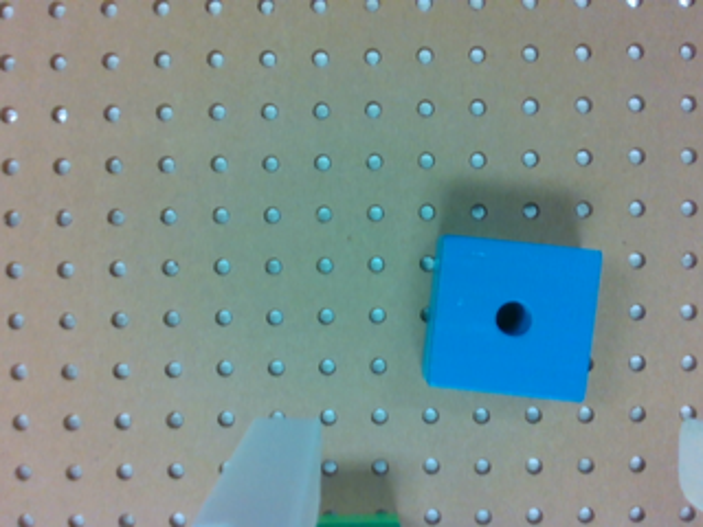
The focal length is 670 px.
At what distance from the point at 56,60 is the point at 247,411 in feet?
0.623

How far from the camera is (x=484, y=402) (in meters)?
0.326

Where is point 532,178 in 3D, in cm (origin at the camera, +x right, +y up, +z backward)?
(8.6, 4.0, -32.1)

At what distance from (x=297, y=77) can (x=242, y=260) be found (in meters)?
0.091

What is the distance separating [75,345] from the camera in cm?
32.6

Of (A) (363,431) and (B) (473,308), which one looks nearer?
(B) (473,308)

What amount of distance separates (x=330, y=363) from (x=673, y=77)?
0.211 meters

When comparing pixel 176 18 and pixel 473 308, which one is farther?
pixel 176 18

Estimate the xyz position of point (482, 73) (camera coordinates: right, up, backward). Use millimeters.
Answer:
(61, 89, -319)

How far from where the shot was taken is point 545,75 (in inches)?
12.58

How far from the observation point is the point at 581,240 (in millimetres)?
322

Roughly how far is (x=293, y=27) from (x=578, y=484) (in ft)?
0.845

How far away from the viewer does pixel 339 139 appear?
1.054 ft

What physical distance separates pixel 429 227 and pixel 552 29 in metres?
0.109

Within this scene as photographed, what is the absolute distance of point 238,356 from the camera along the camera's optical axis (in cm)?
32.5

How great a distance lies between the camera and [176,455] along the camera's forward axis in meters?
0.328

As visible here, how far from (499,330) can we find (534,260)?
0.112 ft

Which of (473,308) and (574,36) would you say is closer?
(473,308)

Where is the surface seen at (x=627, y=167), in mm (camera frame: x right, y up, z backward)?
(130, 45, -321)

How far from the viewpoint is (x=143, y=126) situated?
1.056 feet

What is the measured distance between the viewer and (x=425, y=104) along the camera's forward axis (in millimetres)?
322
